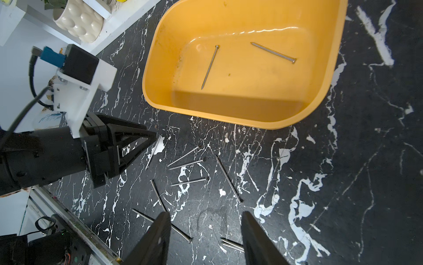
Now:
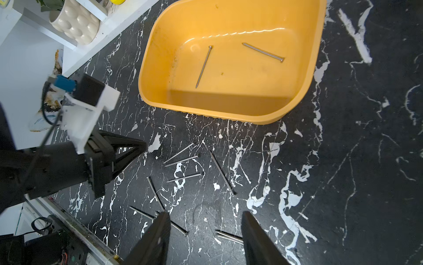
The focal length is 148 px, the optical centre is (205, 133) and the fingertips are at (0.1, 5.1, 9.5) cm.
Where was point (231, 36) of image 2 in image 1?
[239, 35]
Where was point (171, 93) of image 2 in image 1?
[176, 94]
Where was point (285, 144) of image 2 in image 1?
[296, 150]
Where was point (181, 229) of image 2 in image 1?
[185, 235]
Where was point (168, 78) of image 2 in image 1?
[172, 78]
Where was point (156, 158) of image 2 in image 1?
[159, 160]
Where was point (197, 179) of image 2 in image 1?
[201, 184]
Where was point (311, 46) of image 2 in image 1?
[329, 47]
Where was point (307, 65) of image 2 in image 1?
[324, 68]
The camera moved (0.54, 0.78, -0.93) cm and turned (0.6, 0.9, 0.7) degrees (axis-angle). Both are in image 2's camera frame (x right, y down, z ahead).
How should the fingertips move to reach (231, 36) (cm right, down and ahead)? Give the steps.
Same point in image 1: (239, 35)
Lens distortion: small
With the camera's turn undone = (239, 35) rotated by (-0.6, -0.9, -0.7) degrees = (235, 37)
Shift in x = 235 − 231 = 4 px, too small to triangulate
Depth ≈ 25.7 cm
Right of the camera ≈ 4.6 cm
Down from the camera ≈ -15.7 cm
Offset = (right, down, depth) − fingertips = (4.6, -15.7, 25.7) − (0.1, 5.1, 9.5) = (4.5, -20.8, 16.2) cm
Between the fingers? no
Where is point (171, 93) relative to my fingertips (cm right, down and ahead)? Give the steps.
Same point in image 1: (176, 94)
Lens distortion: small
With the camera's turn undone = (176, 94) rotated by (-0.6, -0.9, -0.7) degrees = (173, 96)
Shift in y = 96 − 93 = 3 px, too small to triangulate
Depth ≈ 29.6 cm
Right of the camera ≈ -6.6 cm
Down from the camera ≈ -7.5 cm
Offset = (right, down, depth) − fingertips = (-6.6, -7.5, 29.6) − (0.1, 5.1, 9.5) = (-6.7, -12.6, 20.1) cm
Between the fingers? no
